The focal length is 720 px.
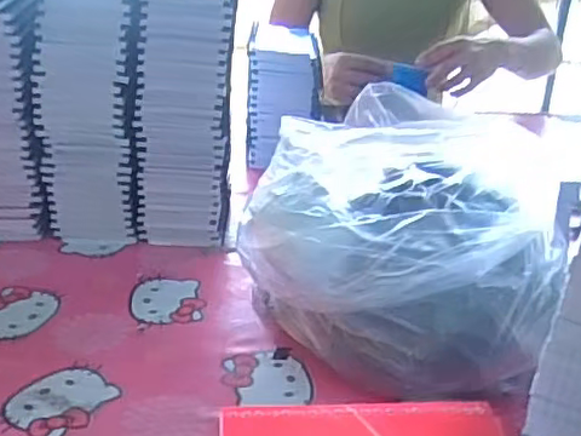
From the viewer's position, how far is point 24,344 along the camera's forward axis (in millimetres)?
648

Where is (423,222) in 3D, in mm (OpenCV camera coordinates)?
(104, 3, 559)

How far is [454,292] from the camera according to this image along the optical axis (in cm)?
54.2

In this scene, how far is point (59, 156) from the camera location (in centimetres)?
76.8

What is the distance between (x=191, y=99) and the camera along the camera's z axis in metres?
0.74

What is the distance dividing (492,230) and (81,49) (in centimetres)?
43.1

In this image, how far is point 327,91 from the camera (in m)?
1.18

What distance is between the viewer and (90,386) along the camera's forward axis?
60.3 cm

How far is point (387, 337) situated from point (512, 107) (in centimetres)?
147.1

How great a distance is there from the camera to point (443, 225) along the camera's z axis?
0.56 meters

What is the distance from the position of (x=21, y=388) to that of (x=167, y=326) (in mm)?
143

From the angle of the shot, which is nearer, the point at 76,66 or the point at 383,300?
the point at 383,300

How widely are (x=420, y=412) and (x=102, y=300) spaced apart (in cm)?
44.4

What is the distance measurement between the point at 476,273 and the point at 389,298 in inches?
2.69

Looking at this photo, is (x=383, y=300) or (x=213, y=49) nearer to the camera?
(x=383, y=300)

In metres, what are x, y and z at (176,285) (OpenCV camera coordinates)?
(-0.118, 0.069, 0.740)

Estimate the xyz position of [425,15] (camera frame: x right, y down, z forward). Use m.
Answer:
(0.257, -0.385, 1.360)

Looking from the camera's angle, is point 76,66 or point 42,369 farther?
point 76,66

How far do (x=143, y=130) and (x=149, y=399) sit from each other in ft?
0.95

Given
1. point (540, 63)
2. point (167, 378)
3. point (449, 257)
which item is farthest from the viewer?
point (540, 63)

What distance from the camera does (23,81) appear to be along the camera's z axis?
721 millimetres

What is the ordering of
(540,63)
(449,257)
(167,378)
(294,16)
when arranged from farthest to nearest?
(294,16) → (540,63) → (167,378) → (449,257)

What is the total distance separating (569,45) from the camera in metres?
1.87
